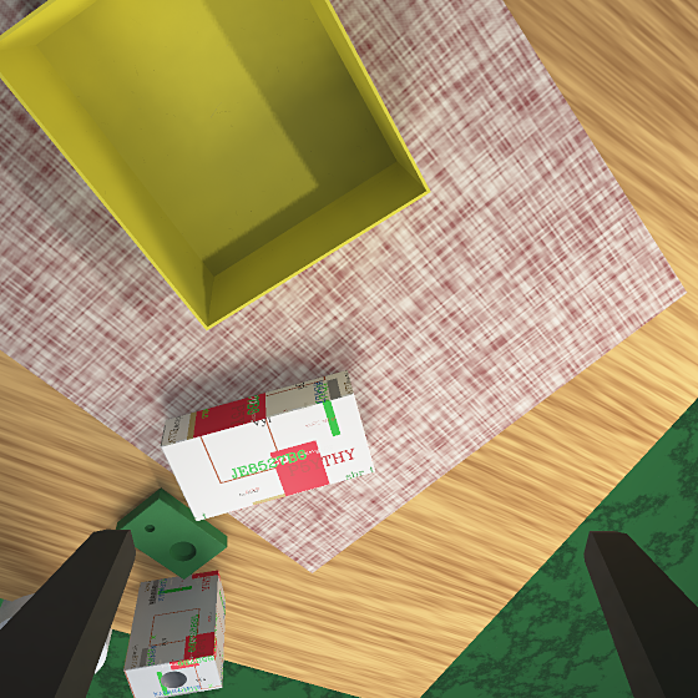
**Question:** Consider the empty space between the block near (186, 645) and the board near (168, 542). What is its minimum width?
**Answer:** About 0.7 cm

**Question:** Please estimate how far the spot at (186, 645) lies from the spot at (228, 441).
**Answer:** About 15.8 cm

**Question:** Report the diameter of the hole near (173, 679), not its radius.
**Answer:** About 1.8 cm

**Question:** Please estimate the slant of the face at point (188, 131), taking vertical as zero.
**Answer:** About 90 degrees

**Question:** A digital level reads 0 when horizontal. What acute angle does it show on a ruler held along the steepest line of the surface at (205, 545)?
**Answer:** About 0 degrees

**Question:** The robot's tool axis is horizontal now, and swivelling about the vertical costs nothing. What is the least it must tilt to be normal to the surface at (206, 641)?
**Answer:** About 0 degrees

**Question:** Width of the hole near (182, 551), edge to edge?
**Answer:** About 2.0 cm

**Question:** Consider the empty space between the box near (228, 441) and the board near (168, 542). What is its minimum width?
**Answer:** About 1.6 cm

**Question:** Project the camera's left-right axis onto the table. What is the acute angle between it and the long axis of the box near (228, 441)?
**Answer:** About 13 degrees

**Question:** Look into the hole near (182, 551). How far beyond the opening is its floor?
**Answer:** About 0.6 cm

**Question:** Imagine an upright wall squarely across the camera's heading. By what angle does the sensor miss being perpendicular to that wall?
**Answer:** About 29 degrees

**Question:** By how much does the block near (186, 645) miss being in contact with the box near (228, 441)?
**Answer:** About 8.2 cm

